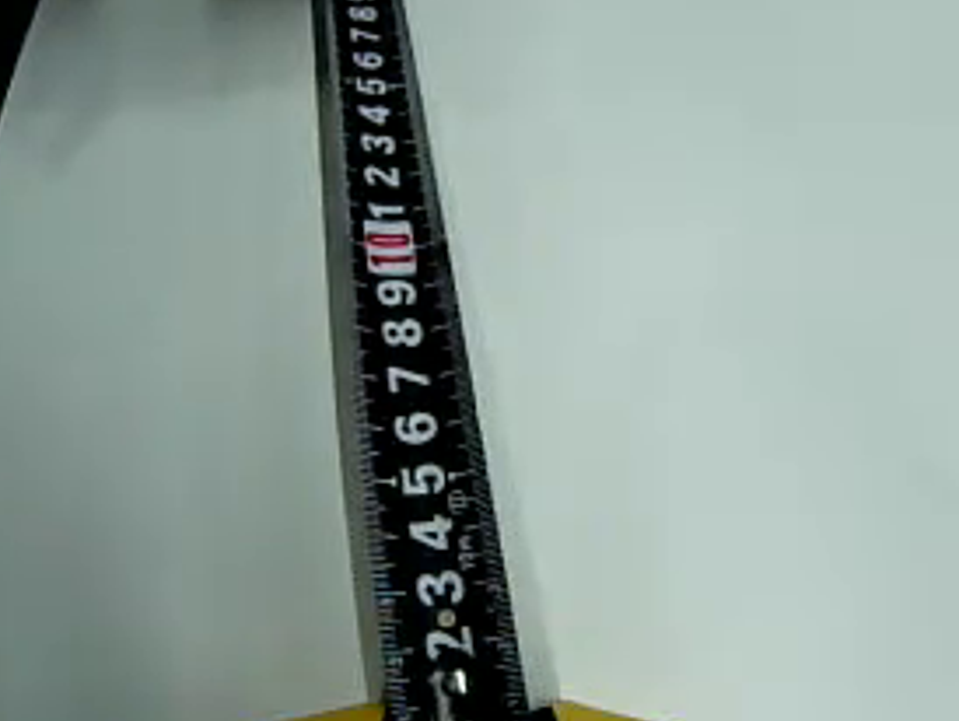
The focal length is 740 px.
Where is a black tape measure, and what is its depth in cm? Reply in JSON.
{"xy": [428, 533], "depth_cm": 12.0}
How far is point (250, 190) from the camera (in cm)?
17.5
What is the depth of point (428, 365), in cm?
13.6
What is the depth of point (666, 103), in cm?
18.3
